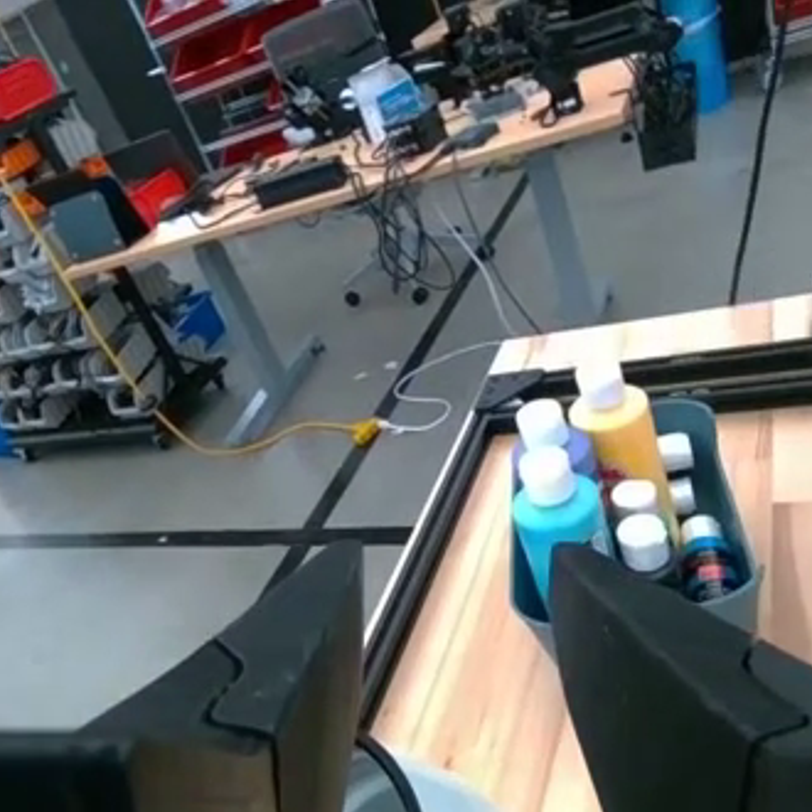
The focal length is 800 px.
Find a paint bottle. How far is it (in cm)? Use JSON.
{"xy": [559, 515], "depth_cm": 43.2}
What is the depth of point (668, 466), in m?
0.569
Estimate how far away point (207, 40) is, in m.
4.734
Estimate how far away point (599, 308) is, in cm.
274.9
